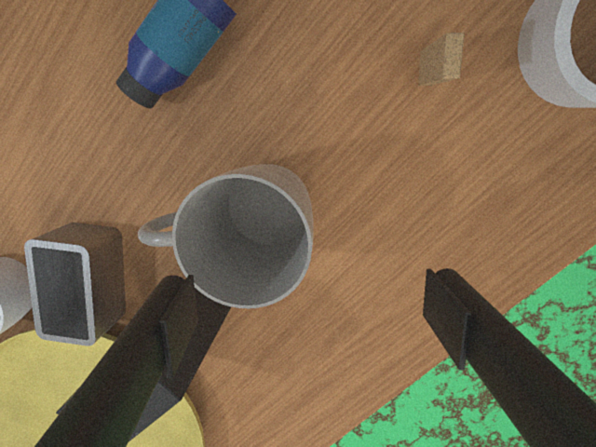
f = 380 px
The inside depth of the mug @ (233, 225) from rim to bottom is 9 cm.
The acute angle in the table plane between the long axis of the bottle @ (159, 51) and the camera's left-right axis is 47°.
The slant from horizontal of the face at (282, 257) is 84°.
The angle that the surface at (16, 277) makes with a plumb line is 6°.
